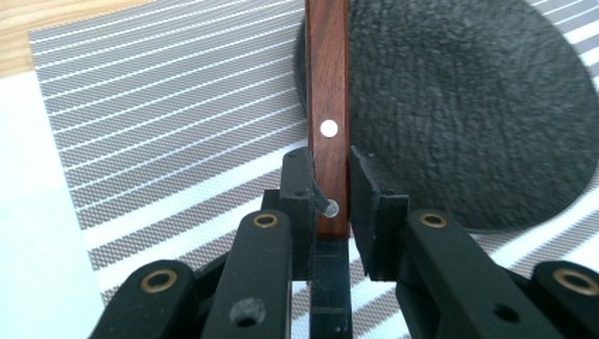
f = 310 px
Measure how far the dark plate located at x=473, y=106 and pixel x=52, y=219 are from each other.
a) 5.0 inches b) 10.4 inches c) 7.2 inches d) 14.9 inches
b
camera to the dark plate located at x=473, y=106 longer than camera to pixel x=362, y=178?
a) No b) Yes
b
Between pixel x=91, y=36 and pixel x=279, y=149, what's the distance?
a) 12.5 inches b) 5.9 inches
b
How much is the distance from pixel x=362, y=178 to pixel x=123, y=123?
a) 3.4 inches b) 6.4 inches
b
